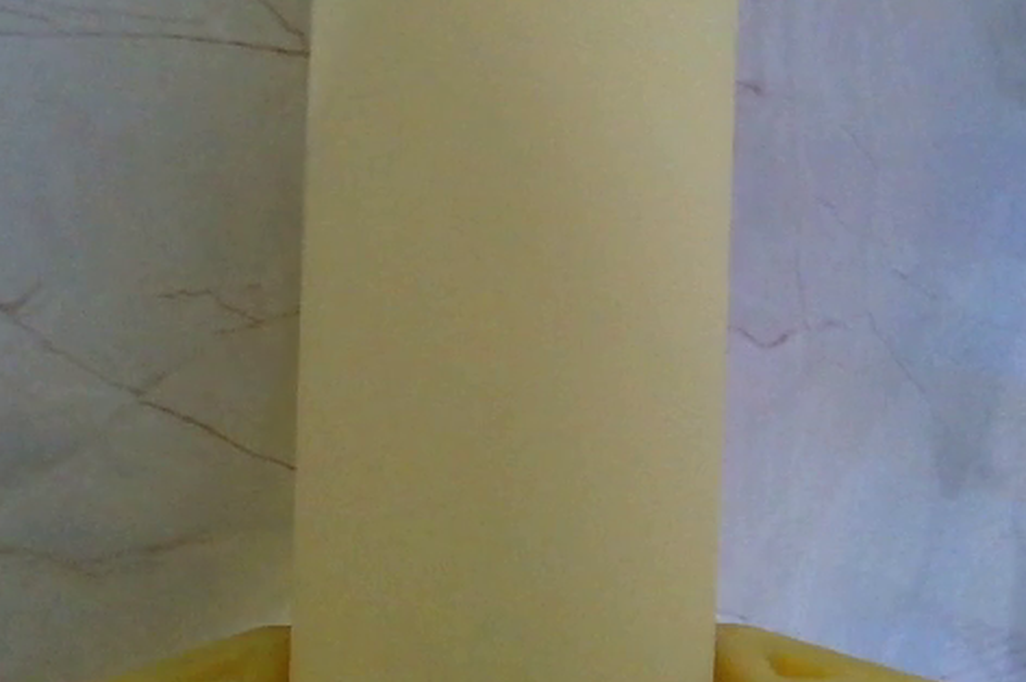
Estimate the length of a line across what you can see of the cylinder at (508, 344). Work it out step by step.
Real size ≈ 3.8 cm
Edge pixels: (304, 338), (723, 352)
Apparent size = √((723 − 304)² + (352 − 338)²) = 419 px
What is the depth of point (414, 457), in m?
0.071
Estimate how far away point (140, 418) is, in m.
0.085
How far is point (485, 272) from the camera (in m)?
0.069
